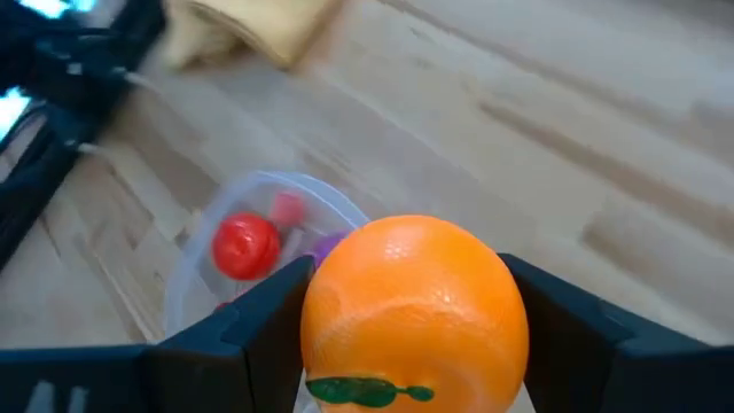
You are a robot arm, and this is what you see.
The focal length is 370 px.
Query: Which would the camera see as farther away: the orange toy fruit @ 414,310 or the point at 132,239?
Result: point at 132,239
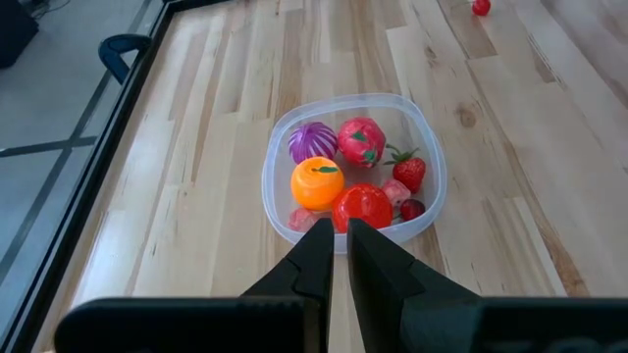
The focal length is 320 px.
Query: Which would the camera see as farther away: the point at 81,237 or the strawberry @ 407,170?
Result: point at 81,237
